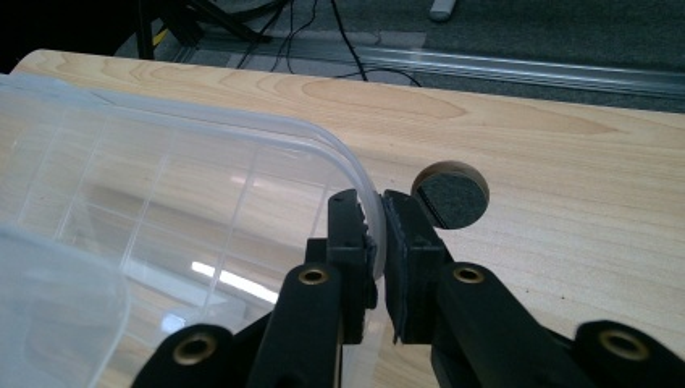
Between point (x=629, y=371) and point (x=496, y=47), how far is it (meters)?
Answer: roughly 1.210 m
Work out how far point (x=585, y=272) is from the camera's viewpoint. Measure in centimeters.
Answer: The depth is 19.5 cm.
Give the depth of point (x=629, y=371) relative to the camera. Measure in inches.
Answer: Maybe 2.0 in.
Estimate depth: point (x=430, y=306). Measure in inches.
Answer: It's roughly 3.0 in from the lens.
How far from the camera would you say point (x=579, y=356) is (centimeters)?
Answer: Roughly 5.6 cm.
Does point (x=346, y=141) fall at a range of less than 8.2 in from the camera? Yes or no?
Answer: No.
